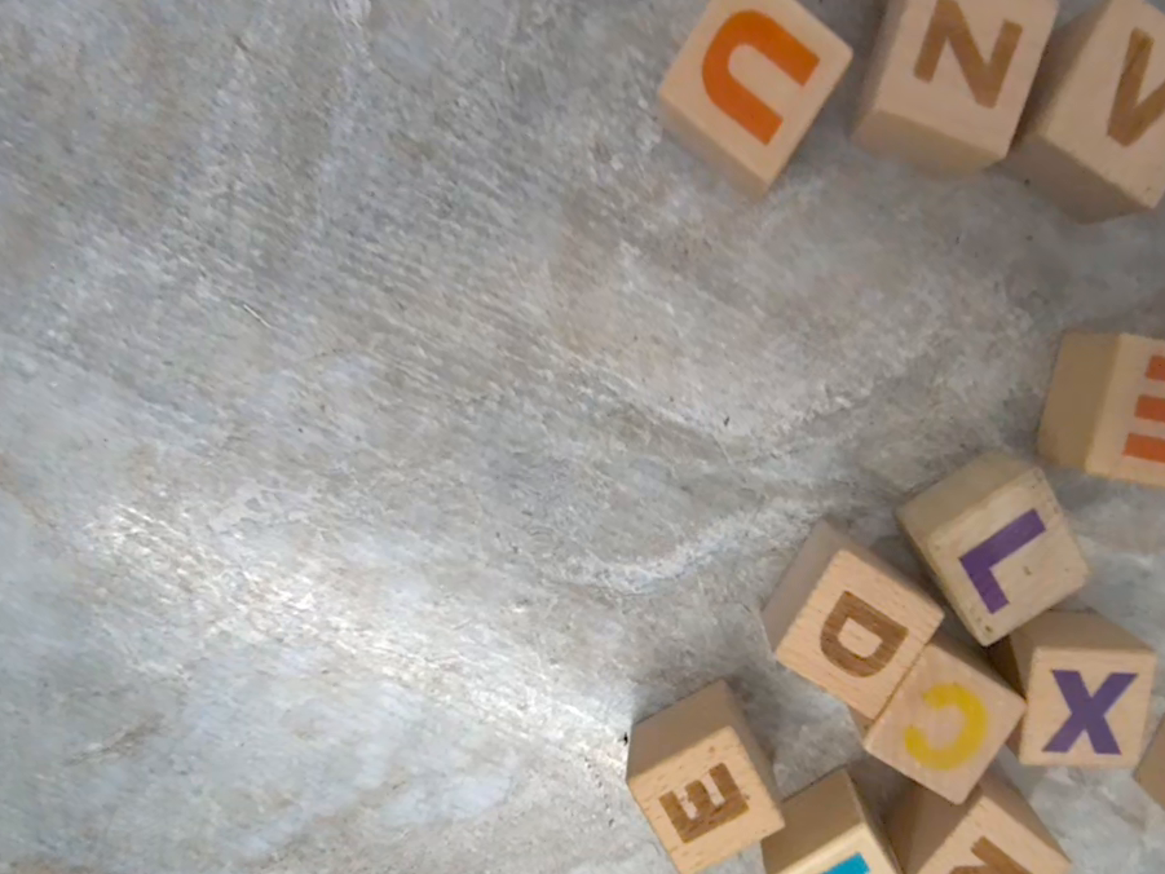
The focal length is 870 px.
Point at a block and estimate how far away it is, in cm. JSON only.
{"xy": [755, 71], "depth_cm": 17.7}
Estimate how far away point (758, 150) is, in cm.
18.1
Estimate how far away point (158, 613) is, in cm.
23.3
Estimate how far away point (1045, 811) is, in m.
0.249
